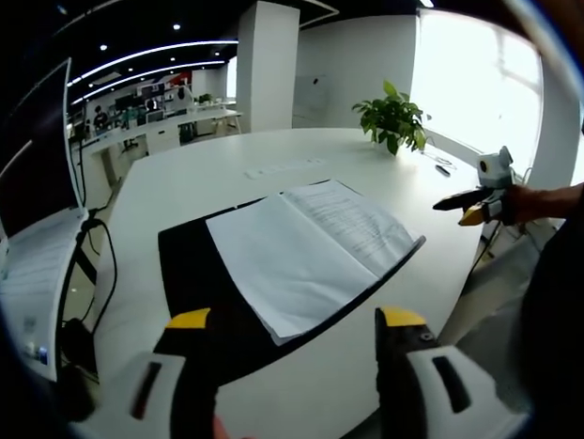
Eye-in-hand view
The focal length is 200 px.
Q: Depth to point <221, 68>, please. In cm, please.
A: 523.9
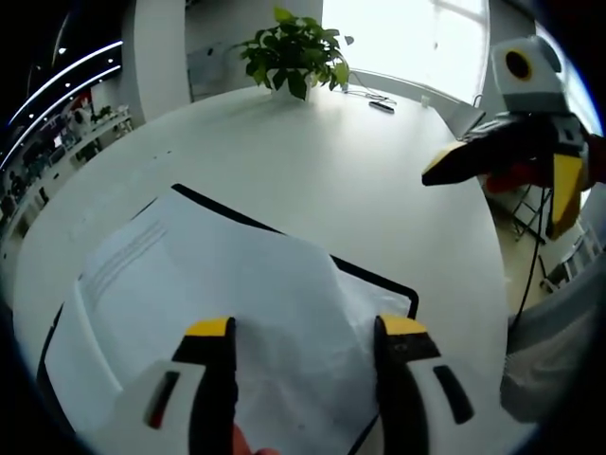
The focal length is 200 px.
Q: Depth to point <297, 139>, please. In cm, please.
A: 33.9
